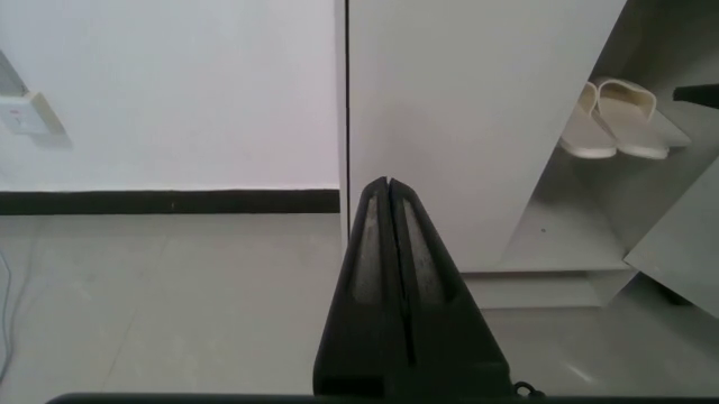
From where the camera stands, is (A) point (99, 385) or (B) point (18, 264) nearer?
(A) point (99, 385)

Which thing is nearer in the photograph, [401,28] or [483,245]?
[401,28]

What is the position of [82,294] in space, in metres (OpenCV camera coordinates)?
(-0.456, 0.146, 0.599)

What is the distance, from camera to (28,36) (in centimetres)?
48.5

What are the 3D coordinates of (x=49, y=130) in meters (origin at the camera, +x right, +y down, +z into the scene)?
(-0.479, -0.117, 0.562)

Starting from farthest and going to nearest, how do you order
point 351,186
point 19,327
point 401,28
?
point 19,327 > point 351,186 > point 401,28

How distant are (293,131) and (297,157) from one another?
0.051m

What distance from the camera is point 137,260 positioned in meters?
0.639

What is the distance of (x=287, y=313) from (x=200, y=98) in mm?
357

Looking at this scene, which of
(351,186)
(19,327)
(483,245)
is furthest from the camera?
(19,327)

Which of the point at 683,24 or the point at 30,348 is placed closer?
the point at 683,24

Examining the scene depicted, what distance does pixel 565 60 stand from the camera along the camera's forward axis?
0.289 metres

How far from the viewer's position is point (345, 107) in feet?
1.002

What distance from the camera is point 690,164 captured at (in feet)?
1.407

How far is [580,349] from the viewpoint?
55.7 cm

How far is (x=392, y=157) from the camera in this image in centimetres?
35.0

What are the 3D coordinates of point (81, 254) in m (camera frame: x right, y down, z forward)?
(-0.494, 0.086, 0.647)

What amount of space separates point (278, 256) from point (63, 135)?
1.304ft

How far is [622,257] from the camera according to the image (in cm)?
52.2

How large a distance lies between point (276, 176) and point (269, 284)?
189mm

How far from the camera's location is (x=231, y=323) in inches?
22.45

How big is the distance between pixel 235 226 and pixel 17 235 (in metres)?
0.402

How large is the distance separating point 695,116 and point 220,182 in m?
0.686
